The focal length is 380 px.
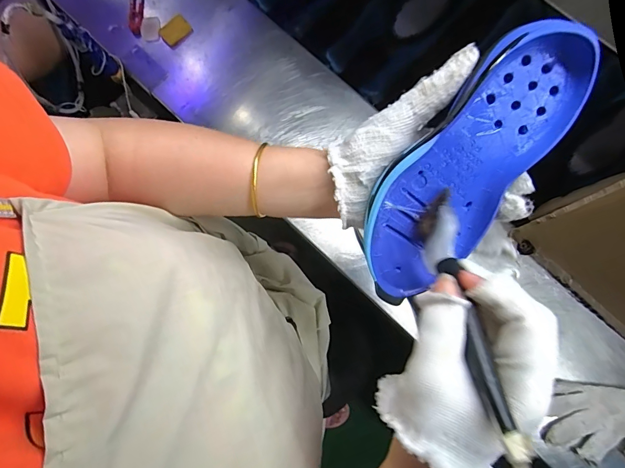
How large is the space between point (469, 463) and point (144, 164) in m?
0.291

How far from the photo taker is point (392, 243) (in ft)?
0.935

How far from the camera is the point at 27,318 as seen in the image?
151 millimetres

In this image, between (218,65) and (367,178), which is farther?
(218,65)

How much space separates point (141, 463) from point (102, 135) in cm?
23.0

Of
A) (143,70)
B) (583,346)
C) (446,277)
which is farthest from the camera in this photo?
(143,70)

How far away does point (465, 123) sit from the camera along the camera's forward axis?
254 millimetres

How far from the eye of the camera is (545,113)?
9.88 inches

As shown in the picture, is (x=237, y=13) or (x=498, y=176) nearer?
(x=498, y=176)

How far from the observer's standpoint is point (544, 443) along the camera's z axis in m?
0.539

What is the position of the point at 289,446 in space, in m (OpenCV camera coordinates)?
(-0.014, 0.133, 0.238)

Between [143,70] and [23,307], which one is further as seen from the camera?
[143,70]

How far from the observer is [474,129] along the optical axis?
0.837 ft

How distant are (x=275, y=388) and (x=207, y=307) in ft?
0.248

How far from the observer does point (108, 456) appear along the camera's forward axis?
5.94 inches

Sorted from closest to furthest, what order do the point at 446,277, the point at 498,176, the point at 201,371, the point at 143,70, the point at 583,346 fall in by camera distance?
the point at 201,371
the point at 446,277
the point at 498,176
the point at 583,346
the point at 143,70

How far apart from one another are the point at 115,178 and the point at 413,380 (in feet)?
0.839

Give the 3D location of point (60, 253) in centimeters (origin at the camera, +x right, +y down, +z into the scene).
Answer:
(-11.6, 0.9, 17.5)

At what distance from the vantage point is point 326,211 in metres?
0.305

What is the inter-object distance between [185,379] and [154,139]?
18.9 centimetres

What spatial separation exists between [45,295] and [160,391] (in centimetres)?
6.6

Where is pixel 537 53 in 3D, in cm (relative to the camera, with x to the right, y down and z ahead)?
(14.1, -11.4, 24.0)

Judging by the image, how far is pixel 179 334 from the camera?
7.82 inches
